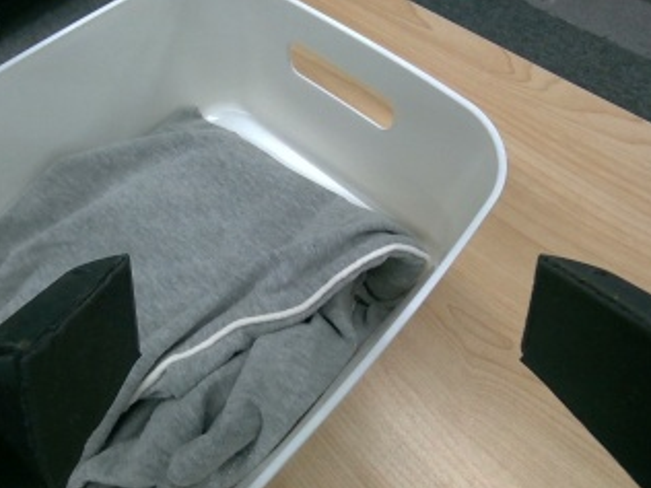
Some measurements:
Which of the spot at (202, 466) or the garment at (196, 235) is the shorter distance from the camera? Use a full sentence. Looking at the spot at (202, 466) and the garment at (196, 235), the camera sits closer to the spot at (202, 466).
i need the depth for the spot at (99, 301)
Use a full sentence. The distance between the lens and the spot at (99, 301) is 2.9 inches.
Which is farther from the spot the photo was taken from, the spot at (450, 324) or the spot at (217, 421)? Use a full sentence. Of the two, the spot at (450, 324) and the spot at (217, 421), the farther is the spot at (450, 324).
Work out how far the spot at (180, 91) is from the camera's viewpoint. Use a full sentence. From the viewpoint of this photo, the spot at (180, 91) is 10.8 inches away.
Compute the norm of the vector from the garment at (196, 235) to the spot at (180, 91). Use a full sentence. Taking depth into account, the garment at (196, 235) and the spot at (180, 91) are 4.4 inches apart.
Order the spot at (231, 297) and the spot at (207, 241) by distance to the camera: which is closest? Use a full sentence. The nearer to the camera, of the spot at (231, 297) and the spot at (207, 241), is the spot at (231, 297).
